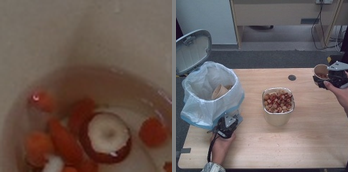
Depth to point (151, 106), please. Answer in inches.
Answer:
5.7 inches from the camera.
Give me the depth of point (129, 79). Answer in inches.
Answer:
The camera is 5.6 inches from point (129, 79).
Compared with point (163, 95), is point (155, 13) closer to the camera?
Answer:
yes
